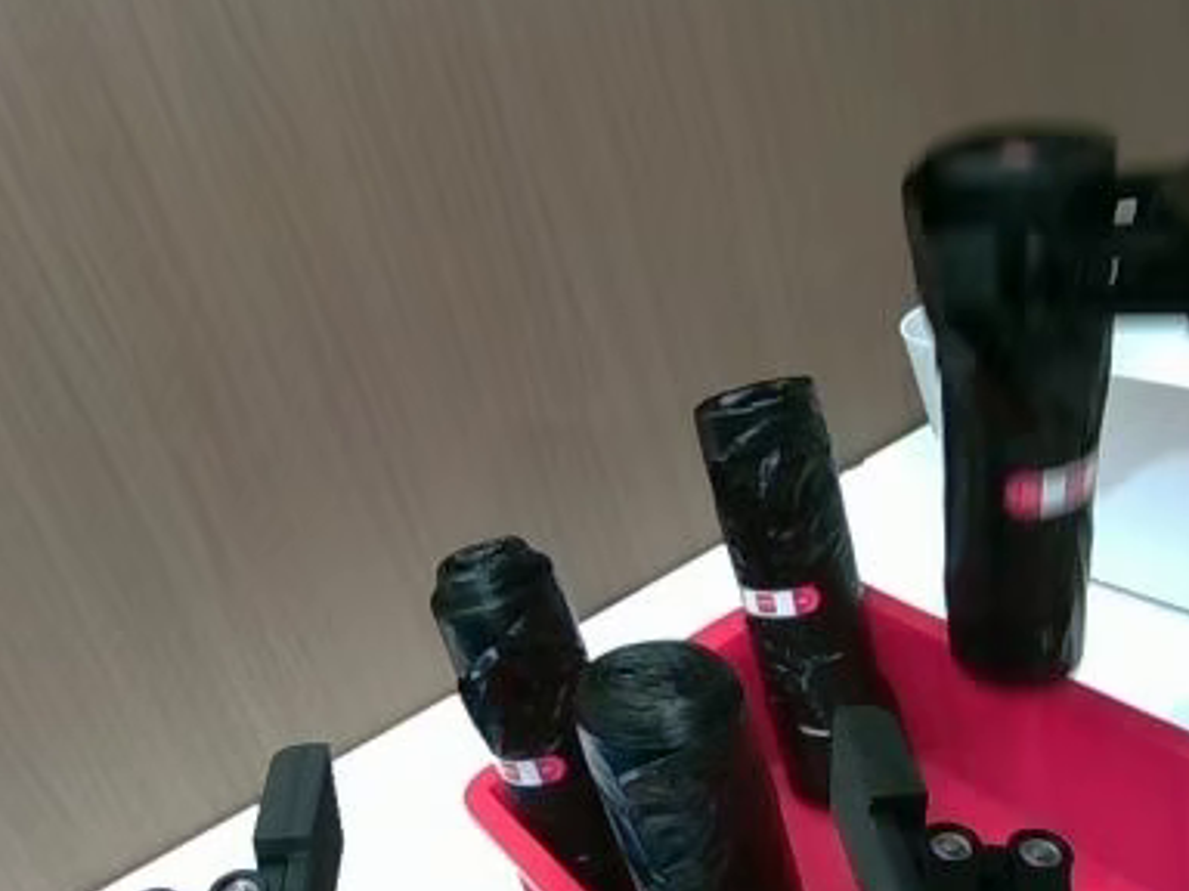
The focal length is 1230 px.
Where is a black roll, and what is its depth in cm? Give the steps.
Pixel: (664, 716)
Endpoints: (634, 869), (778, 823)
Size in pixels = sqrt((778 - 634)^2 + (869 - 823)^2) = 151 px
True size ≈ 3.8 cm
Distance from the camera = focal length * true size / size in pixels = 1230 * 3.8 / 151 = 31.0 cm
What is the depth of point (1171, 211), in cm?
28.8
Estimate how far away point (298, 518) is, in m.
0.563
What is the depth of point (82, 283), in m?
0.505
